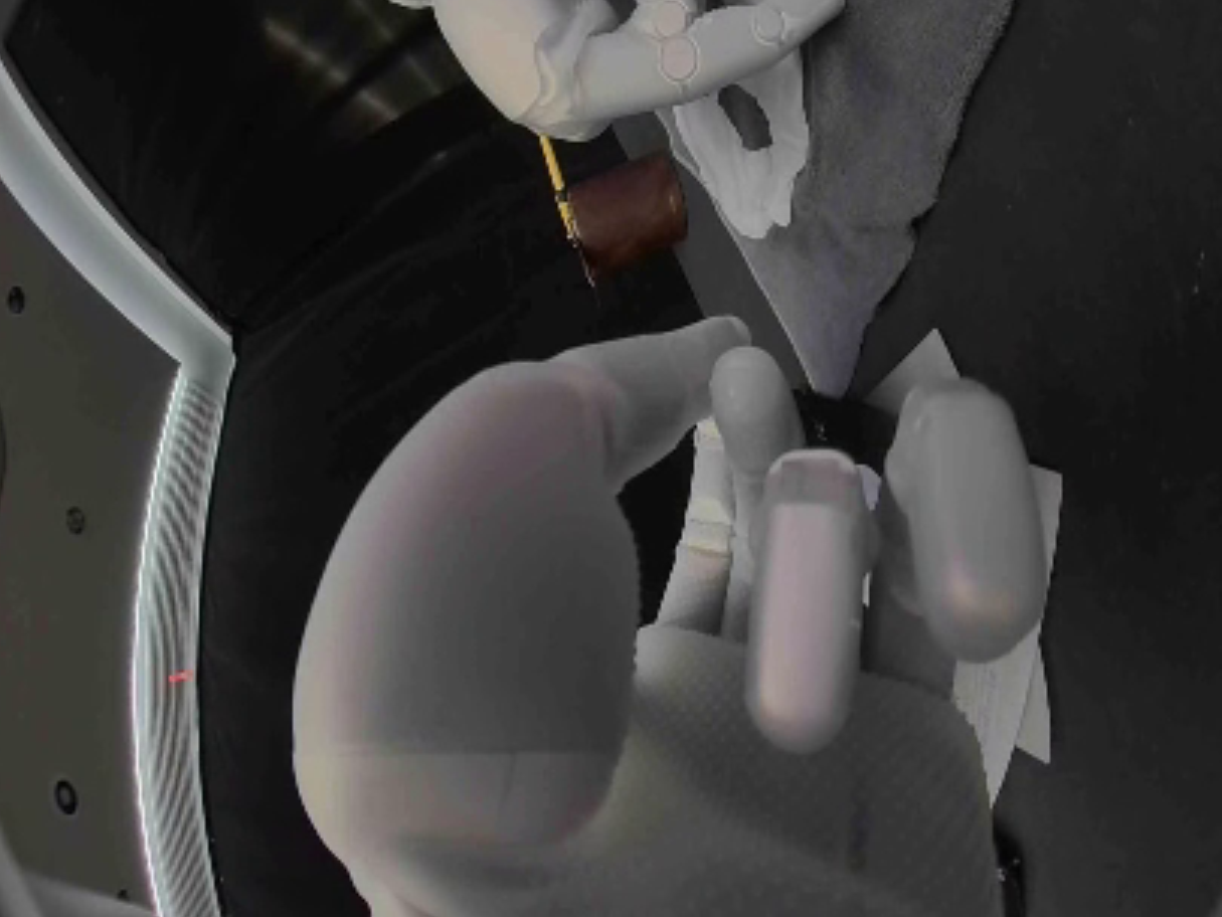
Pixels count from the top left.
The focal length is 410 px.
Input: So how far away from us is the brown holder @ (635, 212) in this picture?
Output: Roughly 36.7 centimeters
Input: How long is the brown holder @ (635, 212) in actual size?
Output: Roughly 10.4 centimeters
